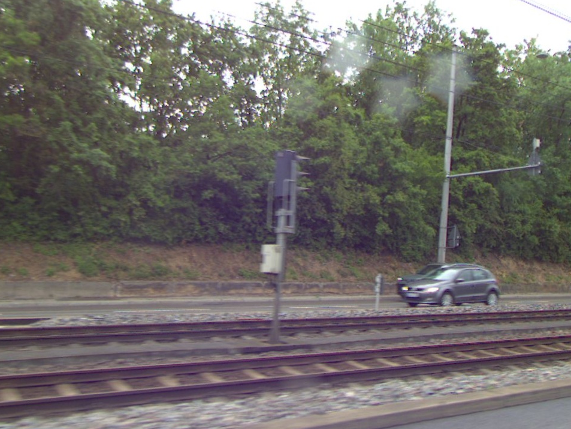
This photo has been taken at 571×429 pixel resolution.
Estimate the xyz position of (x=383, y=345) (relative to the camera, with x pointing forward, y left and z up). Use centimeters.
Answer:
(1104, -182, -236)

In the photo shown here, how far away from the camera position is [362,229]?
94.2 feet

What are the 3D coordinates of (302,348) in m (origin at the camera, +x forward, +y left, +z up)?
(10.36, -0.30, -2.28)

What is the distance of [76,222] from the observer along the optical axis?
73.0ft

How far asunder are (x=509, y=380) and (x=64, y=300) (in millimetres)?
15129

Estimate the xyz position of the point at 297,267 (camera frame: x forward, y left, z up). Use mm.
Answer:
(25997, -495, -2253)

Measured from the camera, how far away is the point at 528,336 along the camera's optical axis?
40.9 feet

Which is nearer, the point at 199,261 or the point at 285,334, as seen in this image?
the point at 285,334

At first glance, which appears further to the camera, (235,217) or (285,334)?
(235,217)

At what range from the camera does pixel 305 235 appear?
27629mm

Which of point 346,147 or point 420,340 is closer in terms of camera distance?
point 420,340

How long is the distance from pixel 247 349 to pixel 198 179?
15.2m

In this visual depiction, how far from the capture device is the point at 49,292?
19788 millimetres

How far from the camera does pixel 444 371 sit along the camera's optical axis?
8.45 metres

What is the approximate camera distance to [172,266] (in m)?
22.8

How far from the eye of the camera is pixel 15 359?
7762 mm

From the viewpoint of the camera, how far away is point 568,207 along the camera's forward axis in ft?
127

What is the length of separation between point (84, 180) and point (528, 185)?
27.3 m

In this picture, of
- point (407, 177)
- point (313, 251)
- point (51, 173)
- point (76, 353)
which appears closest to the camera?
point (76, 353)

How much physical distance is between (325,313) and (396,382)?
8.13 metres

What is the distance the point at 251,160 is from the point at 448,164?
48.1 ft

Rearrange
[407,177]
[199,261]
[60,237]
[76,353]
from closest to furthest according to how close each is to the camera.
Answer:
[76,353] → [60,237] → [199,261] → [407,177]

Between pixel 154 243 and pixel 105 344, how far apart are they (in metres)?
14.6
